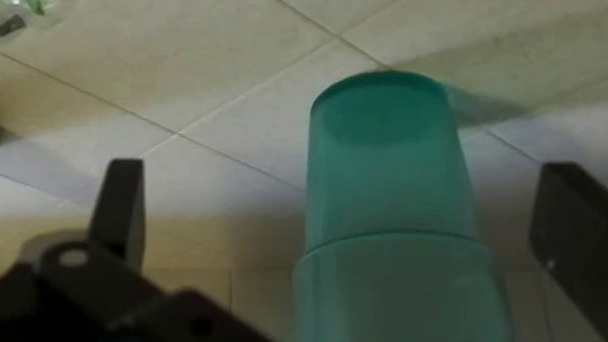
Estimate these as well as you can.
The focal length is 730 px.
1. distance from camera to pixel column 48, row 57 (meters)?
0.304 m.
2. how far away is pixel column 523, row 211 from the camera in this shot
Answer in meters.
Pixel column 523, row 211 sits about 0.461 m away.
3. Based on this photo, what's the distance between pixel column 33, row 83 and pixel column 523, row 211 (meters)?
Around 0.296 m, point to point.
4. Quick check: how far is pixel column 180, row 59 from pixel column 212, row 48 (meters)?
Just about 0.017 m.
